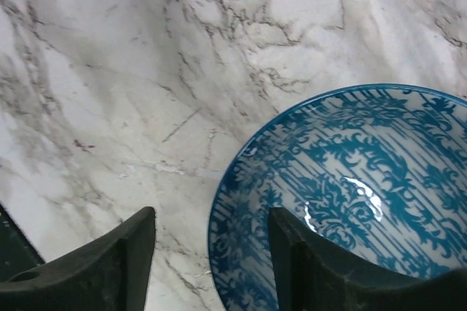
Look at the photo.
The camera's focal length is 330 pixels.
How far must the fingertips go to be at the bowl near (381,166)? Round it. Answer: 3 inches.
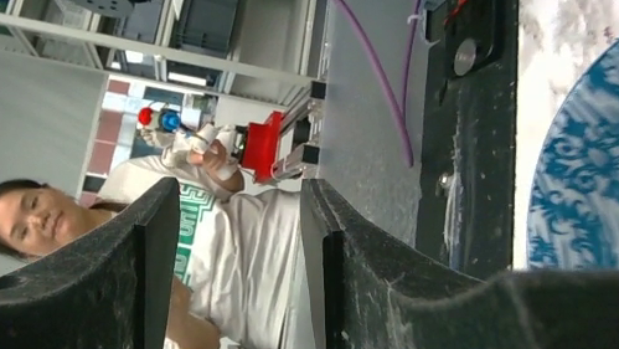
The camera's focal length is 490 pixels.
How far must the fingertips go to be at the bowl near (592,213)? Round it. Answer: 5 inches.
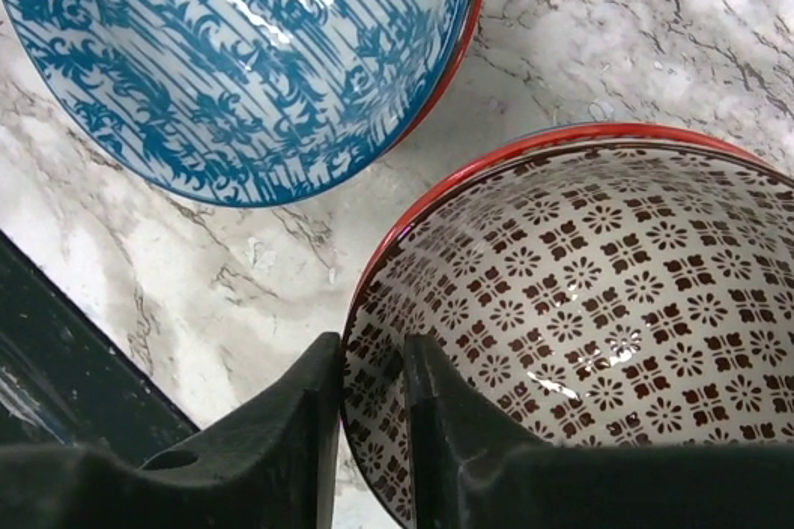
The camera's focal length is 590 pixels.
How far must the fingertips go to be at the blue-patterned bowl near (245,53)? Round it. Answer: 4 inches.
